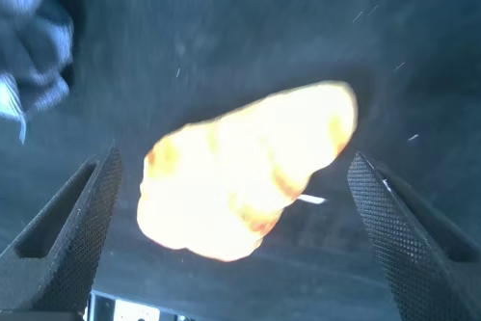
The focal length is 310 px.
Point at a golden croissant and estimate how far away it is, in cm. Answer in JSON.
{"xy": [229, 168], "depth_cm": 15.3}
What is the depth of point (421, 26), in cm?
12.2
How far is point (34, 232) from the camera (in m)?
0.083
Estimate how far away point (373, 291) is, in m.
0.231
